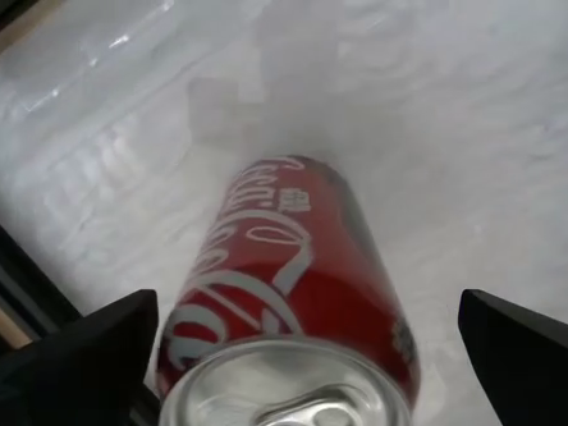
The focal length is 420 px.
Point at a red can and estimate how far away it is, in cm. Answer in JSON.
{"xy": [289, 276], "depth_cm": 9.1}
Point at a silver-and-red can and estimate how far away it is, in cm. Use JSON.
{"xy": [289, 362], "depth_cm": 7.9}
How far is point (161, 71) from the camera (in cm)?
17.5
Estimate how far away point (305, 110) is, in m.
0.179
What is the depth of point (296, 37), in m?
0.167
